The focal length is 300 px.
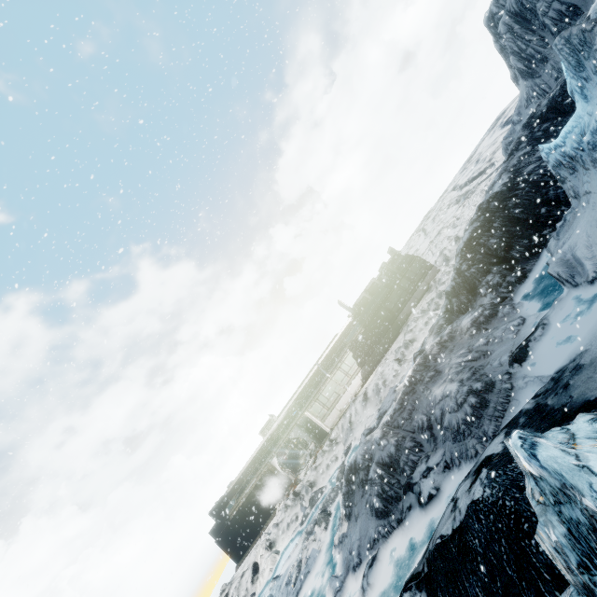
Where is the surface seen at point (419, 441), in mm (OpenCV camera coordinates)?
(4331, 5134, 10703)

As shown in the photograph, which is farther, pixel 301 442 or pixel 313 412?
pixel 301 442

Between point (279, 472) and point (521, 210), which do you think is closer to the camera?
point (521, 210)

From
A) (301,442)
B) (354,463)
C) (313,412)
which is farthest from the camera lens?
(301,442)

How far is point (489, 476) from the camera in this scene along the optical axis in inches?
213

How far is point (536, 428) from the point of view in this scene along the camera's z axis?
5.95 meters

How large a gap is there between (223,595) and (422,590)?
25531 mm

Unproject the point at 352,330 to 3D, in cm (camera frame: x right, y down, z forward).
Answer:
(530, 318, 2947)

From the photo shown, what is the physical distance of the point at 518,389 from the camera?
8.42 metres

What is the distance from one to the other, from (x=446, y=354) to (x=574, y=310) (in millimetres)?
5054

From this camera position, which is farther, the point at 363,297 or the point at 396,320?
the point at 363,297

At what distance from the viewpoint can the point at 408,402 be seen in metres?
12.4

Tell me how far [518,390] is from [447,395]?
2.42 metres

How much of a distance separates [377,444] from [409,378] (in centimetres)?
309

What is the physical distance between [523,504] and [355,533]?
871 centimetres

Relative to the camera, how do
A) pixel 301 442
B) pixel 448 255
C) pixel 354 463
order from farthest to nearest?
pixel 301 442, pixel 448 255, pixel 354 463

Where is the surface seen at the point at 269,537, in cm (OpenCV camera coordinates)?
(-220, 1792, 2236)

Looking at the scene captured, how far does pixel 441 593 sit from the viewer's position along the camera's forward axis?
536 centimetres

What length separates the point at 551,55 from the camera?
22375 mm

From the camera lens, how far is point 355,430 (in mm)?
22234

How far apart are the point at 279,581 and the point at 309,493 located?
6046mm

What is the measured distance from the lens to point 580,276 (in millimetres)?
8883

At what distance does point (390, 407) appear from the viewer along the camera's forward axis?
1888 centimetres
